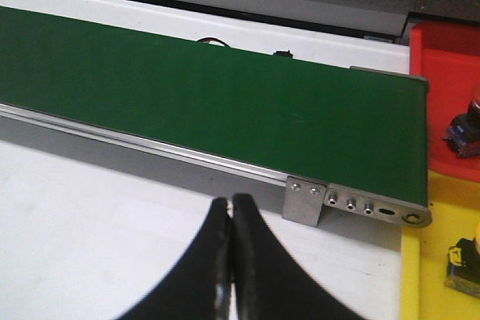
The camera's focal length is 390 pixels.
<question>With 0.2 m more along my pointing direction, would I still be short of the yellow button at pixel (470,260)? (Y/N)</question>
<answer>N</answer>
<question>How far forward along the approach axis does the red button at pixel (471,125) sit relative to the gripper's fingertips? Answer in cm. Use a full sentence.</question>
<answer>Ignoring sideways offset, the red button at pixel (471,125) is ahead of the fingertips along the approach axis by 26 cm.</answer>
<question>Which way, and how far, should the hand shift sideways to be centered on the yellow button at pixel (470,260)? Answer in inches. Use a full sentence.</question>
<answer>The left/right displacement of the yellow button at pixel (470,260) relative to the tool tip is 7 in right.</answer>
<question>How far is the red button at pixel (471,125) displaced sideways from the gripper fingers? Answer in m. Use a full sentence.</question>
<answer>The side-to-side move that centers the gripper on the red button at pixel (471,125) is 0.23 m right.</answer>
